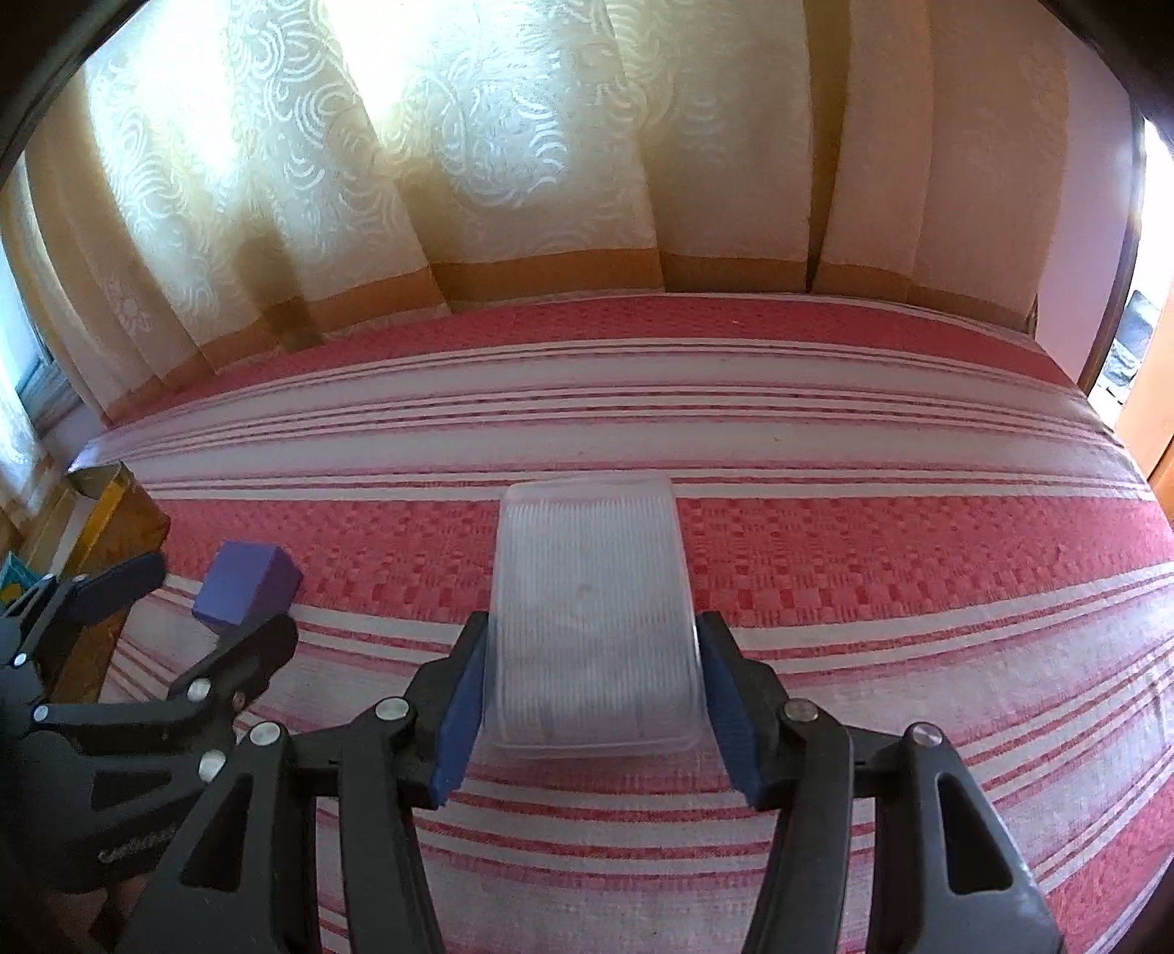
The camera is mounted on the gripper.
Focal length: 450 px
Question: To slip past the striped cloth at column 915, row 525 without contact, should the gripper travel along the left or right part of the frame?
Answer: Left

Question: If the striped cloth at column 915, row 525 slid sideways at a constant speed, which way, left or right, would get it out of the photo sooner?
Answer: Right

